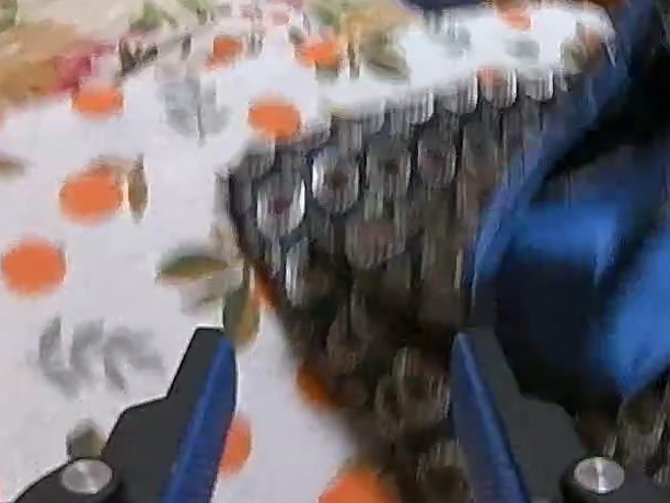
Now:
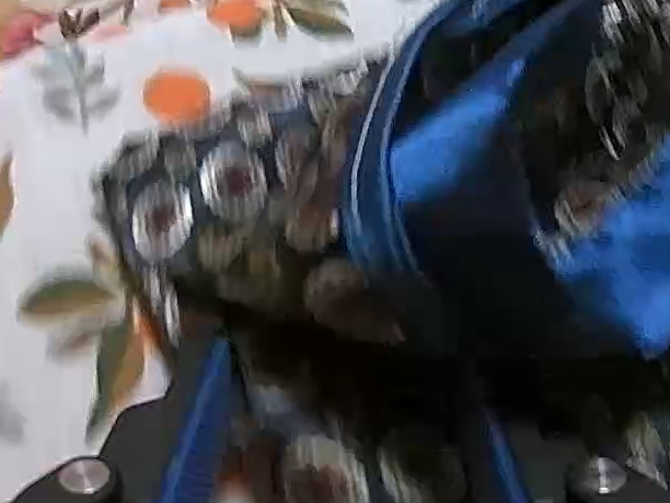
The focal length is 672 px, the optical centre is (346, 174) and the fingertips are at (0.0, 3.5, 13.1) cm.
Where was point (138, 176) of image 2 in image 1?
[261, 175]
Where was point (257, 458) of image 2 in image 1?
[355, 382]
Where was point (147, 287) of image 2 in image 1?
[268, 259]
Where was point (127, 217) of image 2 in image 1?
[251, 205]
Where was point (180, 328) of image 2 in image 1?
[300, 288]
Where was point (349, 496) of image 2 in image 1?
[439, 396]
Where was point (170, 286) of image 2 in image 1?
[288, 256]
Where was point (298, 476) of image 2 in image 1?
[396, 382]
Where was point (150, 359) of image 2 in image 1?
[265, 317]
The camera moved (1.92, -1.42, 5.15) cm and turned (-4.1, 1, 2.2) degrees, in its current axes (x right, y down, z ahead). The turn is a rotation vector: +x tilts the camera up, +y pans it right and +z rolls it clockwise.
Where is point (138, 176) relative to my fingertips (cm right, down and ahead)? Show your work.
In image 1: (261, 175)
Lens distortion: small
Corrected for the turn = (261, 175) rotated by (4.1, -1, -2.2) degrees = (248, 130)
Disparity in x = 248 - 138 = 110 px
Pixels from centre = 248 - 346 = -98 px
Depth = (focal length · move right - pixels from centre · move ahead) / disparity = (672 · 1.92 - (-98) · 5.15) / 110 = (1290.24 - (-504.7)) / 110 = 1794.94 / 110 = 16.3 cm
Right of the camera = (x - centre x) · depth / focal length = (138 - 346) · 16.3 / 672 = -5.0 cm
Down from the camera = (y - centre y) · depth / focal length = (176 - 174) · 16.3 / 672 = 0.0 cm
Offset = (right, down, depth) - fingertips = (-5.0, 0.0, 16.3) - (0.0, 3.5, 13.1) = (-5.0, -3.5, 3.2) cm
If I closed now, would that point be between the fingertips? no
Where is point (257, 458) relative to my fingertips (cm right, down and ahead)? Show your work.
In image 1: (355, 382)
Lens distortion: too large to triangulate
Depth ≈ 12.6 cm
Right of the camera ≈ -1.8 cm
Down from the camera ≈ 5.7 cm
Offset = (right, down, depth) - fingertips = (-1.8, 5.7, 12.6) - (0.0, 3.5, 13.1) = (-1.8, 2.2, -0.5) cm
If I closed now, would that point be between the fingertips? no
